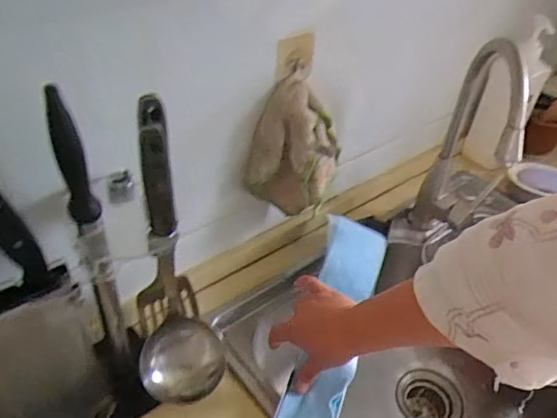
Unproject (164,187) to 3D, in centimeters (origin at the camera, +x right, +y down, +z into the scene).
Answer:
(-9.6, -1.9, 42.7)

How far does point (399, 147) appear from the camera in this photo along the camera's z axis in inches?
36.61

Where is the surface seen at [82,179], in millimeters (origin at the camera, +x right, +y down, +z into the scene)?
(-164, -25, 423)

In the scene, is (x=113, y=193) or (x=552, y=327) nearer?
(x=552, y=327)

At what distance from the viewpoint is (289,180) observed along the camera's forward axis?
68.1cm

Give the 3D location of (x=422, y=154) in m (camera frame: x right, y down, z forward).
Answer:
(0.276, -0.104, 0.967)

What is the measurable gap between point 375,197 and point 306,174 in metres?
0.30

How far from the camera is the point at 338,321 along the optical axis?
554 mm

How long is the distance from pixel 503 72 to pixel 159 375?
80.8 cm

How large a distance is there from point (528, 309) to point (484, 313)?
0.03 m

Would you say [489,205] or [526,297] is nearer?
[526,297]

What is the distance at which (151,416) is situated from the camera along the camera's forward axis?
1.892 feet

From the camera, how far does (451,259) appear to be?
1.410 feet

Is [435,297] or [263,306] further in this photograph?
[263,306]

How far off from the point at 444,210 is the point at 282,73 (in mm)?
367

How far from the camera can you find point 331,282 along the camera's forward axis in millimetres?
691

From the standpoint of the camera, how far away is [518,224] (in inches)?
15.66

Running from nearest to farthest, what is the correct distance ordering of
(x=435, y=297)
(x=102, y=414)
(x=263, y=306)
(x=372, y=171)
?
1. (x=435, y=297)
2. (x=102, y=414)
3. (x=263, y=306)
4. (x=372, y=171)

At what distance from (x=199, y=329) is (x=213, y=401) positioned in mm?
95

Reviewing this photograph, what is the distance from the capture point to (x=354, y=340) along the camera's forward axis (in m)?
0.54

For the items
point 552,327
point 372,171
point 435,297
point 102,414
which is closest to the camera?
point 552,327

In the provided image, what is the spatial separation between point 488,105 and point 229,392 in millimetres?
751

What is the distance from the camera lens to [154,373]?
21.15 inches
